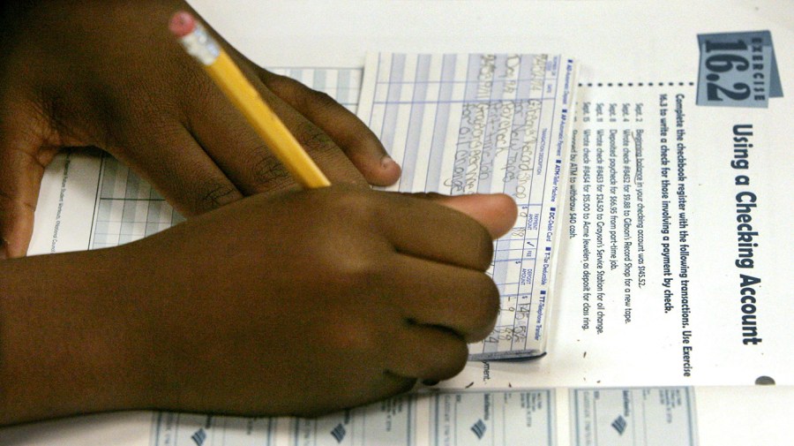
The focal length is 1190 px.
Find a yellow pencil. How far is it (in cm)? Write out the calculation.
Location: (246, 100)
Opposite edges: (176, 13), (320, 186)
Apparent span = sqrt((320 - 176)^2 + (186 - 13)^2) = 225 px
Physical span: about 8.1 cm
Depth = focal length * physical span / apparent span = 1190 * 8.1 / 225 = 42.8 cm
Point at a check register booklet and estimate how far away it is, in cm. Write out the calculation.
Location: (485, 156)
Opposite edges: (443, 56), (543, 350)
Apparent span = sqrt((543 - 443)^2 + (350 - 56)^2) = 311 px
Physical span: about 15.6 cm
Depth = focal length * physical span / apparent span = 1190 * 15.6 / 311 = 59.7 cm
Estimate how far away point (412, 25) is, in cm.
64.6
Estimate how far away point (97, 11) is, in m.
0.60
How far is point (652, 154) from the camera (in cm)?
58.7
